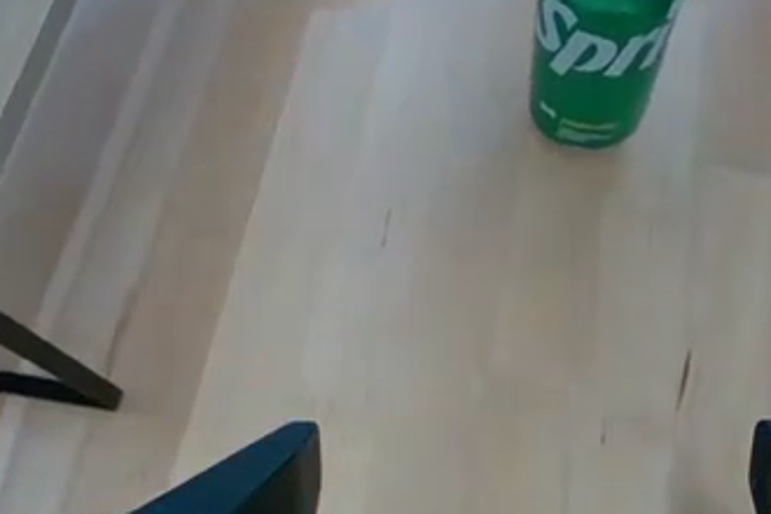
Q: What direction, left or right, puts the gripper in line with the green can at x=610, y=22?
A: Right.
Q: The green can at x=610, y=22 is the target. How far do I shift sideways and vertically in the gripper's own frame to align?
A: Right by 5.5 cm, up by 6.5 cm.
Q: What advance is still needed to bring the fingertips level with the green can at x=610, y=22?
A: Around 25.5 cm.
